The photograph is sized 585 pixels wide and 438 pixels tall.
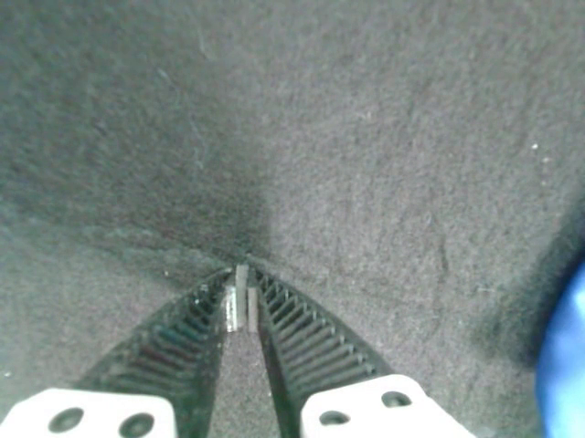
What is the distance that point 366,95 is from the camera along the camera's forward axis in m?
0.15

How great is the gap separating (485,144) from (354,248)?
6.3 cm

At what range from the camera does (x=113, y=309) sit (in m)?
0.16

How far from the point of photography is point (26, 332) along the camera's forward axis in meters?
0.16

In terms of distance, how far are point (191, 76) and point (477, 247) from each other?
127 millimetres

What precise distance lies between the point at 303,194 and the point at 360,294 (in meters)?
0.05

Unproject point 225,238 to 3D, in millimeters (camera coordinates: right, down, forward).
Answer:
(-26, 8, 162)

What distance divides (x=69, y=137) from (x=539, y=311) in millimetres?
195

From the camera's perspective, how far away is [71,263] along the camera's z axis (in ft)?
0.52

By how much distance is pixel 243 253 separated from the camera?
164 millimetres

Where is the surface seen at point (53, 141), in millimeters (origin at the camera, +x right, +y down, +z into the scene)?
(-84, -27, 146)

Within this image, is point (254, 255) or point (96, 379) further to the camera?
point (254, 255)

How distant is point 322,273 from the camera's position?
16.8 cm

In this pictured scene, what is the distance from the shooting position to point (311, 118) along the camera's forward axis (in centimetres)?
15.3

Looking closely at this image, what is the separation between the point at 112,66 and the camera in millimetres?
139

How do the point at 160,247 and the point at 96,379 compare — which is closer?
the point at 96,379

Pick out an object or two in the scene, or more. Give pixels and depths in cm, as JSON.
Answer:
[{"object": "black table", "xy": [366, 138], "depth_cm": 15.6}]
